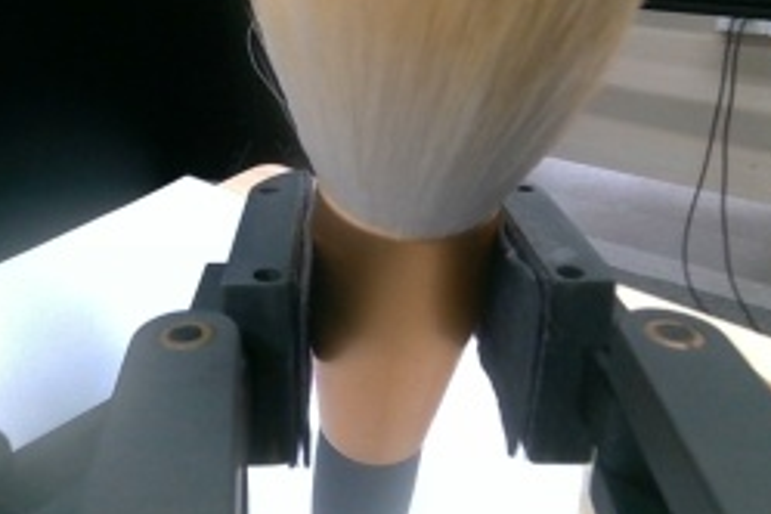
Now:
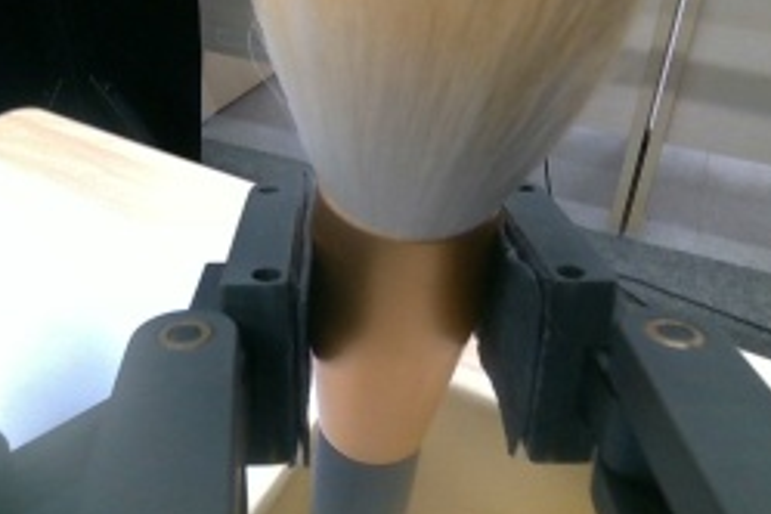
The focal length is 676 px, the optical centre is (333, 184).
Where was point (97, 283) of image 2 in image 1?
hidden
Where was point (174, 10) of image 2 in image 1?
hidden
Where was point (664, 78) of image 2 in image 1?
out of view
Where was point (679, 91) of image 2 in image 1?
out of view
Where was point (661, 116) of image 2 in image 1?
out of view
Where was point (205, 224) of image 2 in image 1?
hidden
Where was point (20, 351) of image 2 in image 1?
hidden
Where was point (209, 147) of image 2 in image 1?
hidden
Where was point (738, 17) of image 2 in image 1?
out of view
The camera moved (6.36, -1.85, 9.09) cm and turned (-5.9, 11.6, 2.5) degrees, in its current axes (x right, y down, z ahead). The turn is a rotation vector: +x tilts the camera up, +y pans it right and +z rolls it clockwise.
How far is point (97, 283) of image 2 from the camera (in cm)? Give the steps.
Same point in image 1: hidden, so can't triangulate
Depth by eye ≈ 37.8 cm
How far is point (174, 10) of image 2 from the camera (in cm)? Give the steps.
Same point in image 1: hidden, so can't triangulate
Depth by eye ≈ 128.5 cm
